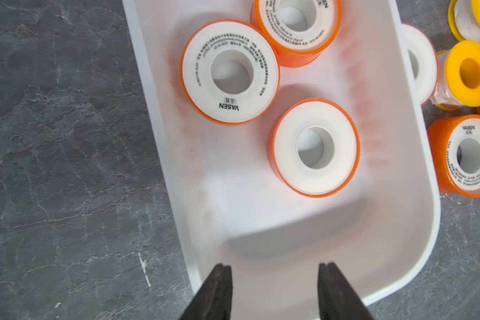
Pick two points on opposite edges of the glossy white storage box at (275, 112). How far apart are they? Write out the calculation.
Real span ≈ 16.2 cm
Edges: (156, 140), (413, 80)
Span in the image = √((413 − 156)² + (140 − 80)²) = 264 px
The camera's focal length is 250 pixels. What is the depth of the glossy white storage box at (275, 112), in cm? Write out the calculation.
Depth = focal length × real span ÷ span in the image = 250 × 16.2 ÷ 264 = 15.3 cm
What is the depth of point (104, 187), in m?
0.183
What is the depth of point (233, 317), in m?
0.142
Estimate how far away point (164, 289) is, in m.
0.189
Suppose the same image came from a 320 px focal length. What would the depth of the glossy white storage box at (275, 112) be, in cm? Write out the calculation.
Depth = focal length × real span ÷ span in the image = 320 × 16.2 ÷ 264 = 19.6 cm
